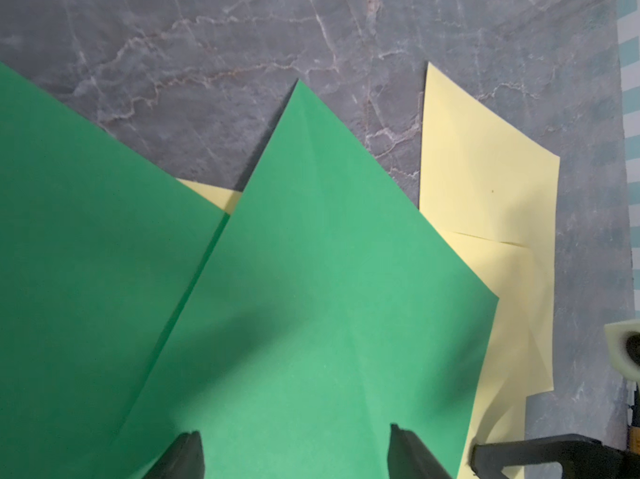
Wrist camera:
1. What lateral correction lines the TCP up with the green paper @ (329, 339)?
1.7 cm right
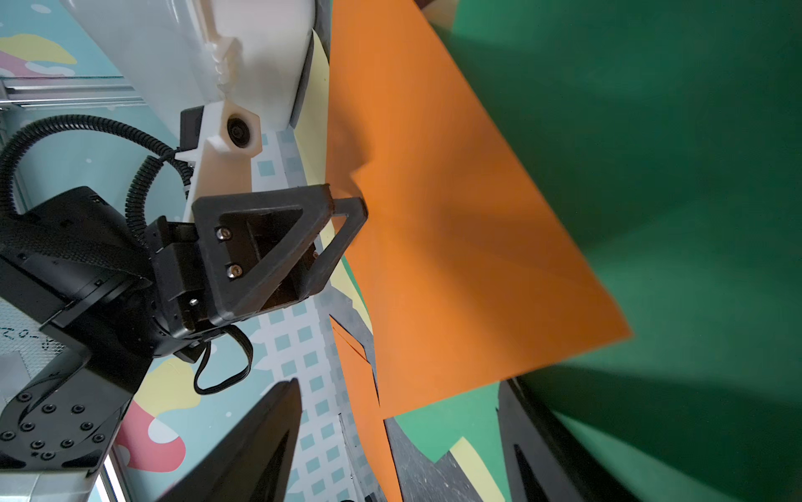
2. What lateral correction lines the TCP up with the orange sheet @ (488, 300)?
3.2 cm right
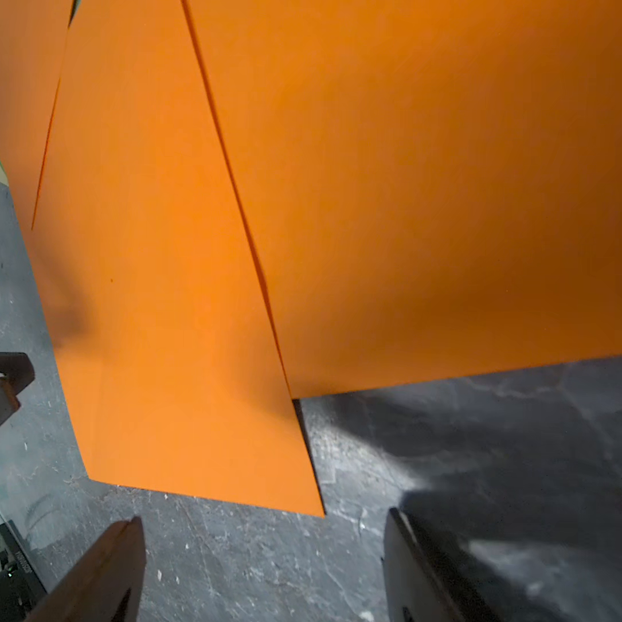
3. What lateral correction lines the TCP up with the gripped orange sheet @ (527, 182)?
4.6 cm right
